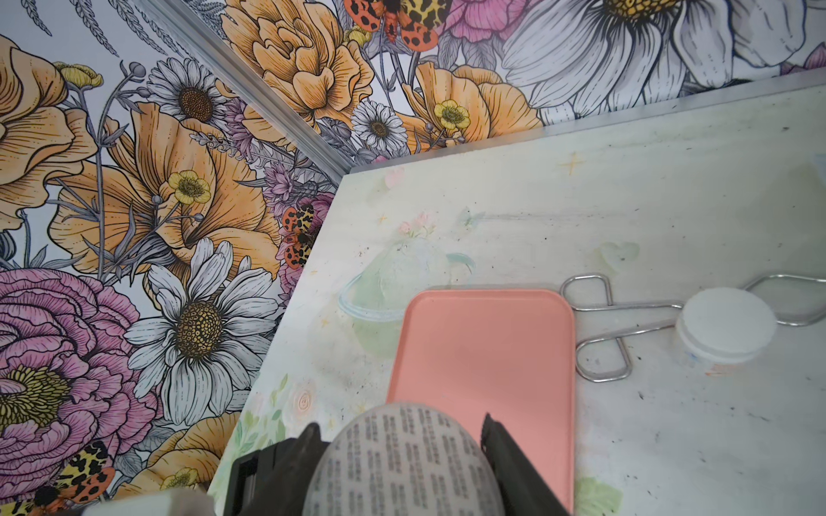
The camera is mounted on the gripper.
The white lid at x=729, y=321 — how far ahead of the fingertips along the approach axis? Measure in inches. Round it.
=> 4 inches along the approach axis.
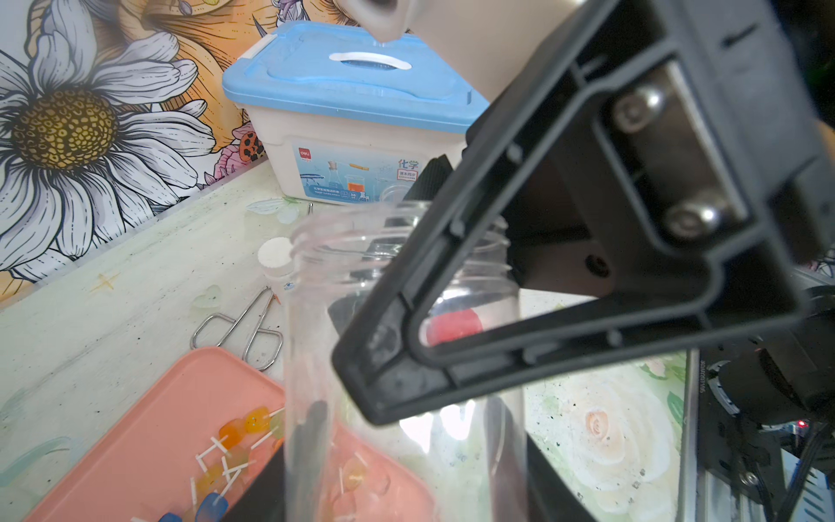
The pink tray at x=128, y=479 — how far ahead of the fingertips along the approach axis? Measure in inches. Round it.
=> 3 inches along the approach axis.
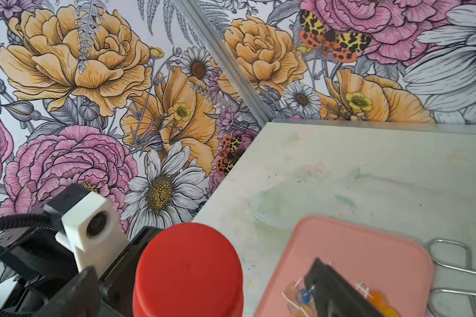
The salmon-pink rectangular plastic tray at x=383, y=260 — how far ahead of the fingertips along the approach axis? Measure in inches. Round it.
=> 8 inches along the approach axis.
